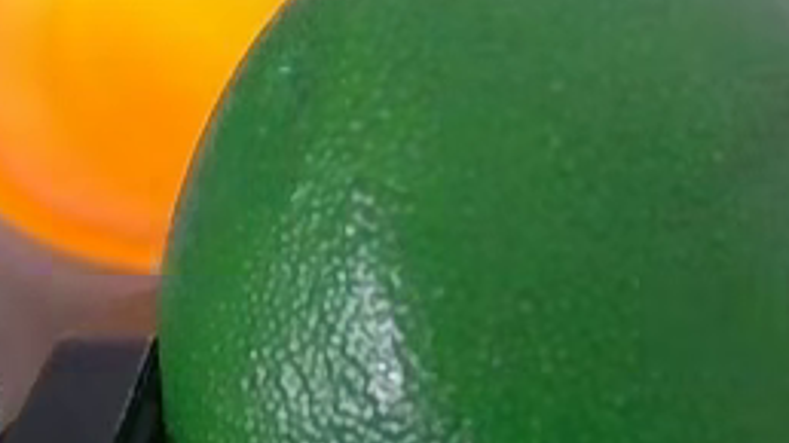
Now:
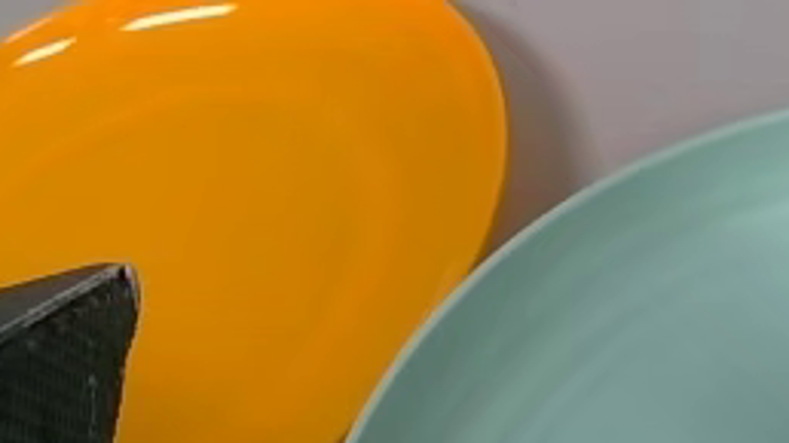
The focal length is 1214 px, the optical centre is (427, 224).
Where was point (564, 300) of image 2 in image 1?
hidden
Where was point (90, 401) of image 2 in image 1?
on the gripper
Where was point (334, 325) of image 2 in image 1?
hidden
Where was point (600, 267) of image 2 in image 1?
hidden
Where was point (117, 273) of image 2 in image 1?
on the gripper
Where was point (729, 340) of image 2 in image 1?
out of view
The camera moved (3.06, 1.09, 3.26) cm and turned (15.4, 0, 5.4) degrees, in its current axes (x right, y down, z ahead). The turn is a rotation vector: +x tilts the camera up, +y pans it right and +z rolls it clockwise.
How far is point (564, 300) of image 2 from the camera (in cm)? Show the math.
In image 1: hidden, so can't triangulate
Depth ≈ 22.1 cm
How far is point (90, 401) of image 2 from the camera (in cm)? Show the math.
In image 1: it moves with the camera, so can't triangulate
Depth ≈ 9.2 cm
